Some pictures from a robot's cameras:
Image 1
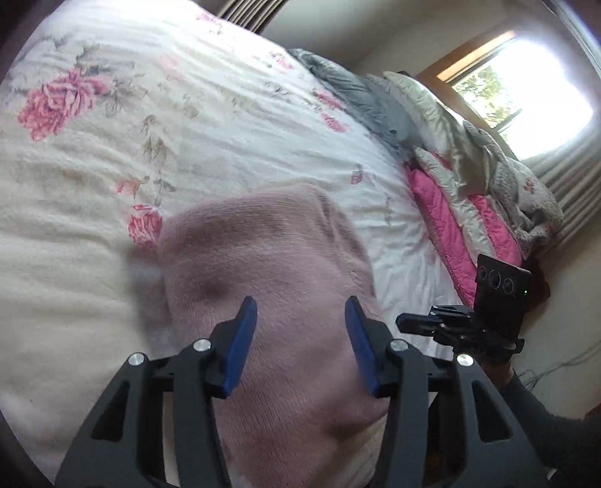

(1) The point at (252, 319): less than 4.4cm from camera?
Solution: Nope
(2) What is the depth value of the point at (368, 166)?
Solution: About 53.4cm
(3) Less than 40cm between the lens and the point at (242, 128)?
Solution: Yep
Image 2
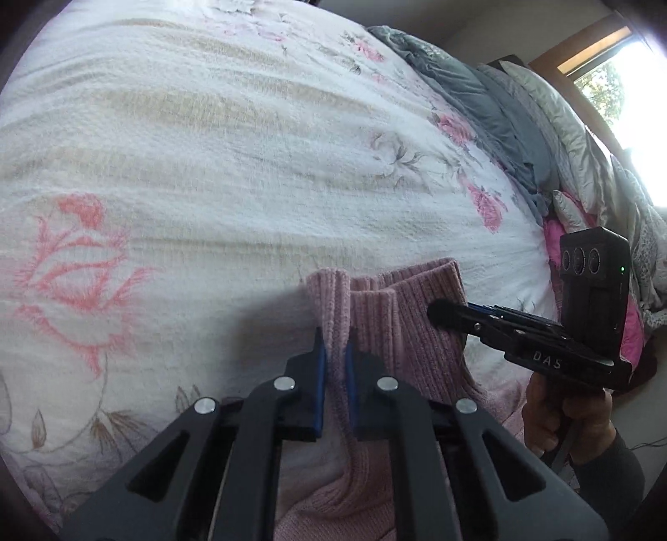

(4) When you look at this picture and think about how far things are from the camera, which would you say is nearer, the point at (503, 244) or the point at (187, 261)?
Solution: The point at (187, 261)
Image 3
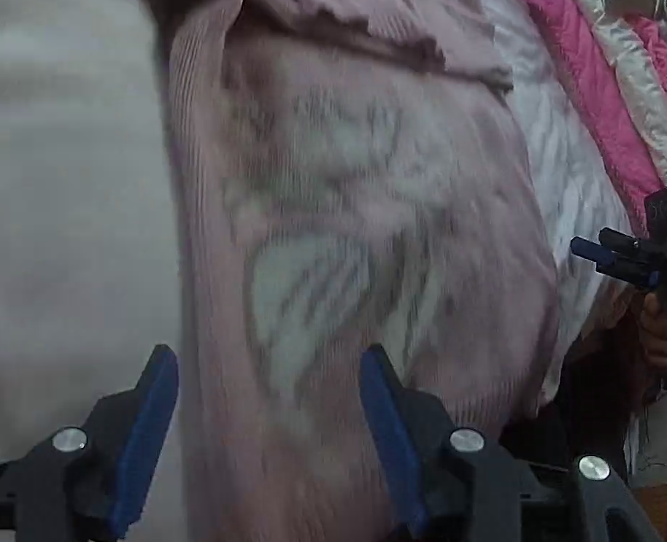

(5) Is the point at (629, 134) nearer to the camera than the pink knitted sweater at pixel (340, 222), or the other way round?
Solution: The pink knitted sweater at pixel (340, 222)
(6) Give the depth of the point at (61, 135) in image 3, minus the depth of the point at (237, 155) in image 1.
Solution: -13.3cm
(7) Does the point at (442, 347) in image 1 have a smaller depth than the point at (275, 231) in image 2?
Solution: Nope
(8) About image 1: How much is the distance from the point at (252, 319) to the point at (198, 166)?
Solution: About 16.6cm
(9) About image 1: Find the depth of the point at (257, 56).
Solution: About 52.1cm
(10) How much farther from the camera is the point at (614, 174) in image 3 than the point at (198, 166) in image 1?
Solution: 60.5cm
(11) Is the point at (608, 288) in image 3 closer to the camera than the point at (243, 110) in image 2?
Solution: Nope
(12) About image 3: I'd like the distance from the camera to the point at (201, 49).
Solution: About 19.0cm
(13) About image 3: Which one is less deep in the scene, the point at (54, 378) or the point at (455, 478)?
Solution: The point at (455, 478)
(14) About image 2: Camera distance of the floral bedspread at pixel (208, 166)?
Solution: About 13.2cm
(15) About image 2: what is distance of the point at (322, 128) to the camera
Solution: About 20.4cm
